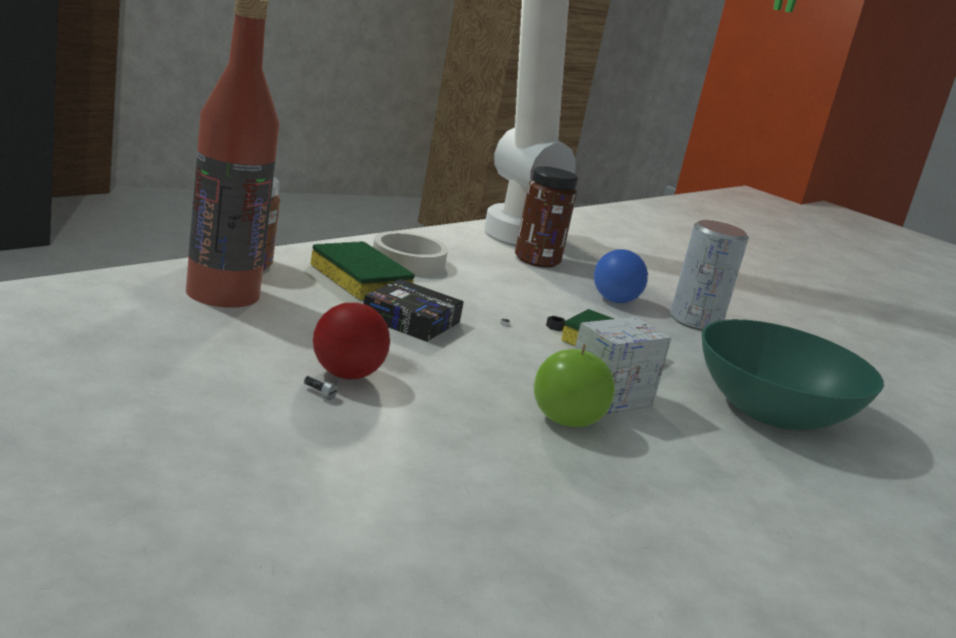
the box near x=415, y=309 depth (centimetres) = 105.8
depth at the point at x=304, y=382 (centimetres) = 90.3
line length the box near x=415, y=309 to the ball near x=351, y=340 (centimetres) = 16.8
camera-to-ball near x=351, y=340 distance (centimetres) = 89.9
